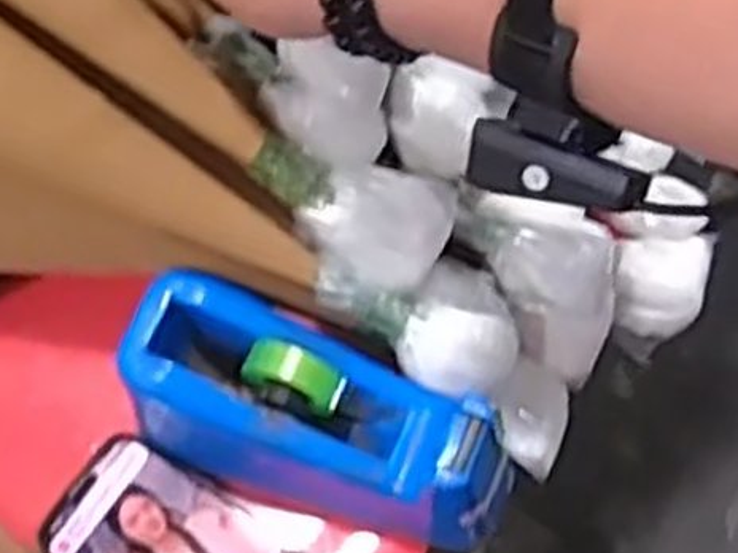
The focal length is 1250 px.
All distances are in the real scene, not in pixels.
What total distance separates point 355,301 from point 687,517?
98.2 centimetres

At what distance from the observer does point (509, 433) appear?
676 mm

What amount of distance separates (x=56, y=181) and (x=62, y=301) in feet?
0.559

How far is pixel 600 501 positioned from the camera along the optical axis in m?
1.488

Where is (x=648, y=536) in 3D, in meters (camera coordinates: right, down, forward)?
(0.330, 0.306, 1.475)

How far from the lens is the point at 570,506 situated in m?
1.479

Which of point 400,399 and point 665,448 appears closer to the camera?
point 400,399

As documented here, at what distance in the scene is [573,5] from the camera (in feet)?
1.455

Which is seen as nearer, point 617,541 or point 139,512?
point 139,512

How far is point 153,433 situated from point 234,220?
145mm

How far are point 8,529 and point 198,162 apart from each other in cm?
24.0

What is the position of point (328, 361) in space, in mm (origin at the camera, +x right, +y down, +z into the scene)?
(-20, 43, 636)

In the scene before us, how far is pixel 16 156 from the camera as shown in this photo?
574mm

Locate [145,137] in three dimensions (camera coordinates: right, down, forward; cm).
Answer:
(-10.7, -6.7, 59.9)

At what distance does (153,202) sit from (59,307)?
0.551ft

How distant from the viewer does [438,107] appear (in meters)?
0.653

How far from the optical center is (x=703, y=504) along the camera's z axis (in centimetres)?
149.5

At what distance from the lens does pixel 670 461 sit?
1.512 m

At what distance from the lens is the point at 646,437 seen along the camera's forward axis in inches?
59.87

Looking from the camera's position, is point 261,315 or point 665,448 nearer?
point 261,315

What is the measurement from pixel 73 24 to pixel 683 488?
1119 mm

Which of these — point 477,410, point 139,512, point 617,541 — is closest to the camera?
point 477,410

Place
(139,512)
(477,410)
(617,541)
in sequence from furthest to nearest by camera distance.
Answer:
(617,541) → (139,512) → (477,410)
